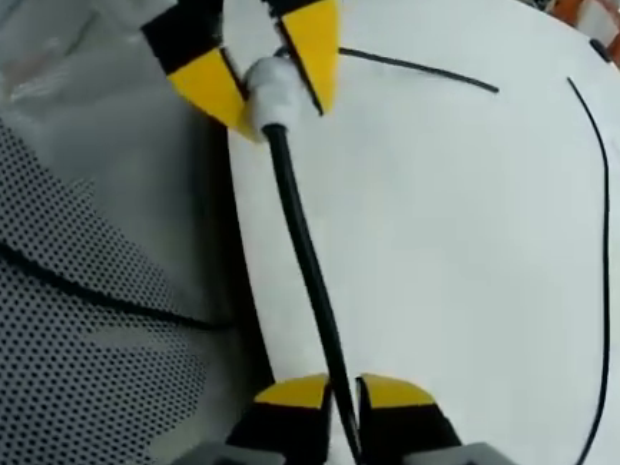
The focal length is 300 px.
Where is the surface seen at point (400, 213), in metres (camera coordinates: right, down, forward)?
(0.064, -0.014, 0.208)

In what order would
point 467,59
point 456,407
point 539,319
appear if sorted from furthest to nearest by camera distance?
point 467,59 → point 539,319 → point 456,407

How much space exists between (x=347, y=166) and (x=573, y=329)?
9.80 inches

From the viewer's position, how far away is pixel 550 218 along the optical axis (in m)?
0.220

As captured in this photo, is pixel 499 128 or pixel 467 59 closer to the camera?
pixel 499 128

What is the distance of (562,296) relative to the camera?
0.633 ft

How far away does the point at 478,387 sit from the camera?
0.166m

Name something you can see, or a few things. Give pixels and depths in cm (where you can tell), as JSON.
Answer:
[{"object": "cable", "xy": [308, 262]}, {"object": "gland", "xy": [267, 90], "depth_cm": 9.7}]

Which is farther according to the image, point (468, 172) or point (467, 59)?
point (467, 59)

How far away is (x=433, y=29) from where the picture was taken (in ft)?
1.021

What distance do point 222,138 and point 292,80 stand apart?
0.474ft

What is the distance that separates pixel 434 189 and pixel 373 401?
178 mm

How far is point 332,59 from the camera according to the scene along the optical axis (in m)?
0.098

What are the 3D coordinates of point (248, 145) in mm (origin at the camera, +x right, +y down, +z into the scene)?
(-48, -66, 220)

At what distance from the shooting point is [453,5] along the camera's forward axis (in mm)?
359

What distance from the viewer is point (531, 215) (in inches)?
8.62

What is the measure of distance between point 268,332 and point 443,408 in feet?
0.414

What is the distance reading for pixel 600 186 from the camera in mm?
248
